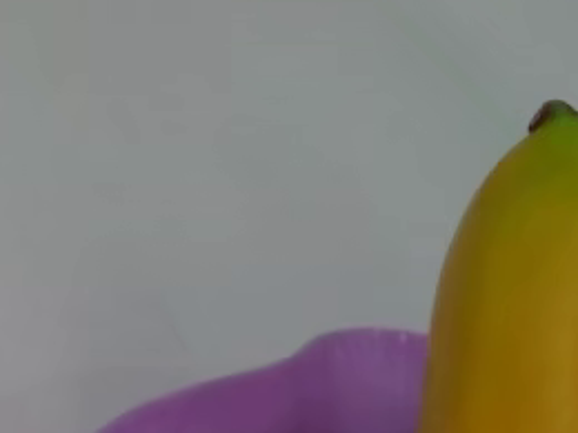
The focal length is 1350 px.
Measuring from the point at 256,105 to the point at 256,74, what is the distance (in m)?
0.02

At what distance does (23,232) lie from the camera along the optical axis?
374 mm

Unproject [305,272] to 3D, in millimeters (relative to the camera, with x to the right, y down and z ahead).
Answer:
(5, 17, 407)

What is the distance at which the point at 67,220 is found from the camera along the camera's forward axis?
1.257ft

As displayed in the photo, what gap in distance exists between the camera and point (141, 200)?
40.1 centimetres

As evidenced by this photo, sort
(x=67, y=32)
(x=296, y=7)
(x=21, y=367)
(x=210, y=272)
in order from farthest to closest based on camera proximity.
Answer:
1. (x=296, y=7)
2. (x=67, y=32)
3. (x=210, y=272)
4. (x=21, y=367)

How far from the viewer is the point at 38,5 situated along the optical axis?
1.461ft

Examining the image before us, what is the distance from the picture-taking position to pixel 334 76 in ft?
1.58

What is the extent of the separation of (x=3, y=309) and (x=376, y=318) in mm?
114

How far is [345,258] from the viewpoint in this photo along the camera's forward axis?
16.45 inches

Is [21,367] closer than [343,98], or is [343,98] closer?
[21,367]

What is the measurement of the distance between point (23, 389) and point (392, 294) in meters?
0.12

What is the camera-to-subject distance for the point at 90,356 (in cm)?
35.3

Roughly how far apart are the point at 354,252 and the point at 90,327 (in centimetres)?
9.8

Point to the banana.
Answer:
(554, 396)

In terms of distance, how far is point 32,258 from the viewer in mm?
368

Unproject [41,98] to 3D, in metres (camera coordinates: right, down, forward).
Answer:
(-0.077, -0.036, 0.415)

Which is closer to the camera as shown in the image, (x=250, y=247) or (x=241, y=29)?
(x=250, y=247)
